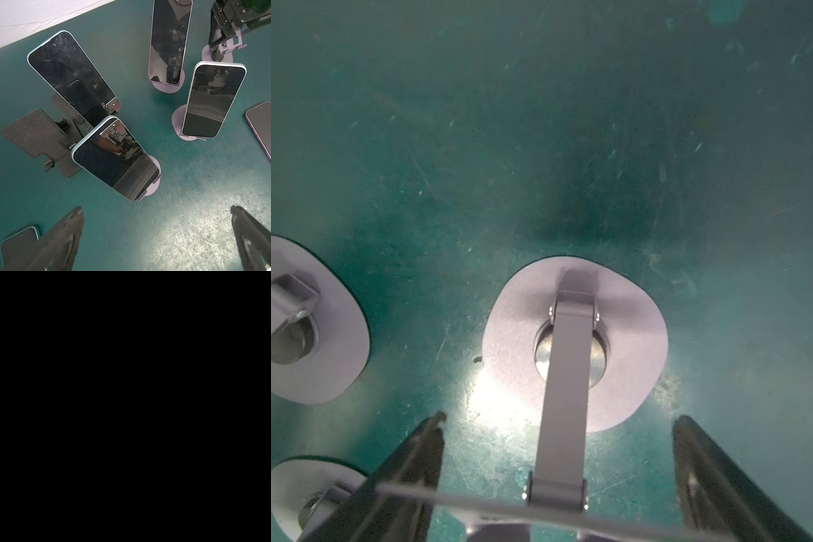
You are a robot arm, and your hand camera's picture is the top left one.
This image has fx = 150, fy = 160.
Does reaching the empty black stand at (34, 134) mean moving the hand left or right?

left

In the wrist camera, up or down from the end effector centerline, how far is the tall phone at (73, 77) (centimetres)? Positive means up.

4.9

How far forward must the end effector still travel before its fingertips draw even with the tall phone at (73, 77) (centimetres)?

19.3

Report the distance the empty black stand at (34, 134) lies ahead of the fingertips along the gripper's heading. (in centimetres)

16.7

